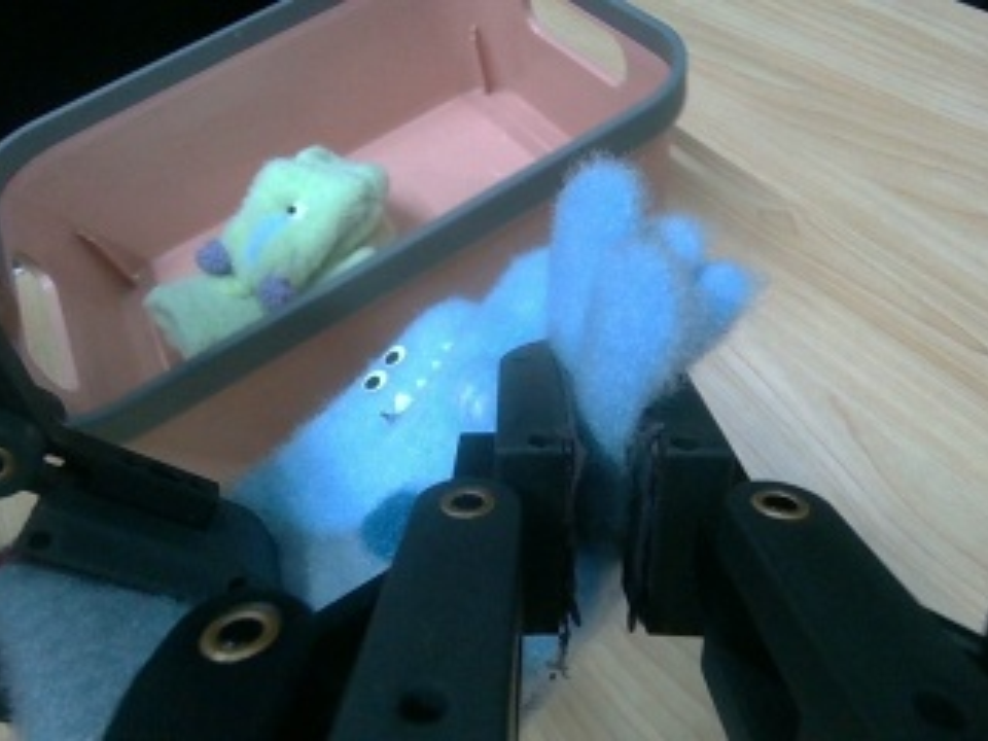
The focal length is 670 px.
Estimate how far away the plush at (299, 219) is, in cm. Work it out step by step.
Actual span ≈ 11.5 cm
Edges: (149, 307), (384, 171)
Span in pixels = √((384 - 149)² + (307 - 171)²) = 272 px
Depth = focal length × actual span / span in pixels = 670 × 11.5 / 272 = 28.3 cm
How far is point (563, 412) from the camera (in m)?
0.081
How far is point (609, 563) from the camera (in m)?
0.088
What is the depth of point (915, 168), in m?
0.312
